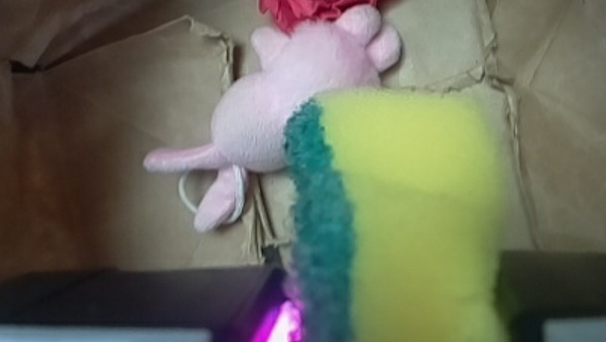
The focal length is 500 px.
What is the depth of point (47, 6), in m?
0.20
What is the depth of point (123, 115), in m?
0.22
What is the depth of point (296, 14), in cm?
18.5
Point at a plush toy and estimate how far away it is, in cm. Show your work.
Pixel: (345, 53)
Edge pixels: (198, 169), (372, 6)
Size in the image = √((372 - 198)² + (169 - 6)²) = 238 px
Real size ≈ 8.9 cm
Depth = focal length × real size / size in the image = 500 × 8.9 / 238 = 18.7 cm
